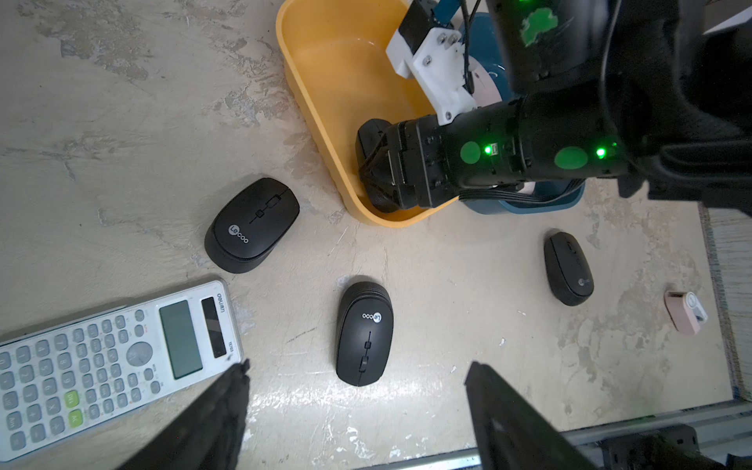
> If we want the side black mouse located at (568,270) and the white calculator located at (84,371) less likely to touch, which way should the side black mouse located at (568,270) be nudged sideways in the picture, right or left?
Right.
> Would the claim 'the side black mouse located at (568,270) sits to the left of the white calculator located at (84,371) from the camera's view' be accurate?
No.
